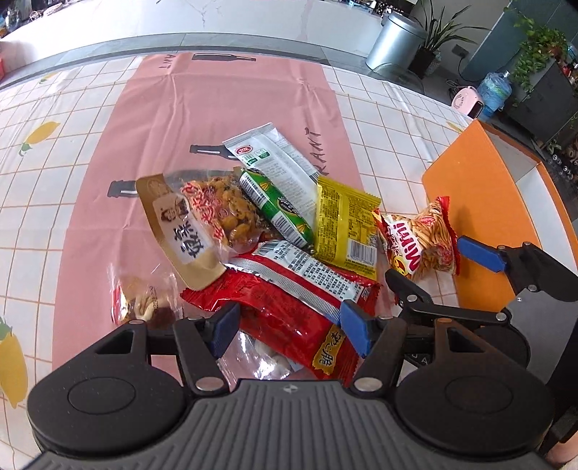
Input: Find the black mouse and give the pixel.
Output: not in view
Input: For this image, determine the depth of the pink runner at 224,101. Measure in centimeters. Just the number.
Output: 29.2
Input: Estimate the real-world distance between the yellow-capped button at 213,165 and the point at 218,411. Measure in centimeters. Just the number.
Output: not in the image
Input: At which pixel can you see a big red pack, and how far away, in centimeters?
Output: 289,303, 16.3 centimetres
